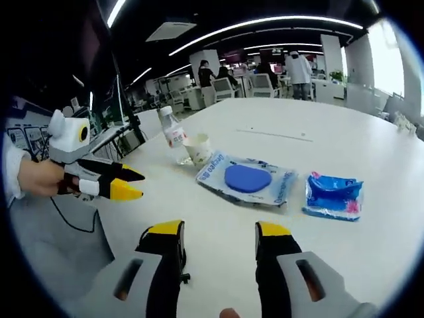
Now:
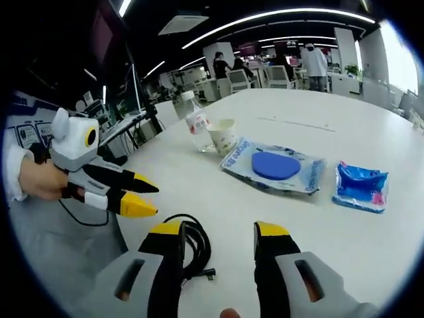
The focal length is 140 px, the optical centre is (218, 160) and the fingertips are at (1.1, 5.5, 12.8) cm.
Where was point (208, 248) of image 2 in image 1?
[184, 255]
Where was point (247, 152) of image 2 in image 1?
[221, 165]
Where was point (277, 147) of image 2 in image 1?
[250, 160]
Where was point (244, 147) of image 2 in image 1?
[219, 160]
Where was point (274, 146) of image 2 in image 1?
[247, 159]
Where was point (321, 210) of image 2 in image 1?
[290, 220]
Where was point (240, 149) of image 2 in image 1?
[215, 163]
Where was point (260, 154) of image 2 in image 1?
[233, 167]
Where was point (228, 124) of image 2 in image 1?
[202, 139]
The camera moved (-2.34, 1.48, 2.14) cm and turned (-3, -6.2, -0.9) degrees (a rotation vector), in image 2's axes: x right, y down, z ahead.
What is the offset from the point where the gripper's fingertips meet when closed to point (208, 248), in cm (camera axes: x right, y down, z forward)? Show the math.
In image 1: (184, 255)
Lens distortion: too large to triangulate
Depth by eye ≈ 17.6 cm
Right of the camera ≈ -1.5 cm
Down from the camera ≈ 12.9 cm
From the fingertips = (right, down, depth) - fingertips = (-1.5, 12.9, 17.6) - (1.1, 5.5, 12.8) = (-2.6, 7.4, 4.8) cm
Between the fingers? no
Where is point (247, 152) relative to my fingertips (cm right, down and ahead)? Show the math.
In image 1: (221, 165)
Lens distortion: small
Without the rotation = (221, 165) rotated by (3, 6.2, 0.9) degrees = (236, 158)
Shift in x = 236 - 247 = -11 px
Pixels from centre = 236 - 218 = 18 px
Depth = (focal length × move right - pixels from centre × move ahead) / shift = (140 × (-2.34) - 18 × 2.14) / (-11) = (-327.6 - 38.52) / (-11) = -366.12 / (-11) = 33.3 cm
Right of the camera ≈ 7.1 cm
Down from the camera ≈ -2.1 cm
From the fingertips = (right, down, depth) - fingertips = (7.1, -2.1, 33.3) - (1.1, 5.5, 12.8) = (6.0, -7.6, 20.5) cm
Between the fingers? no
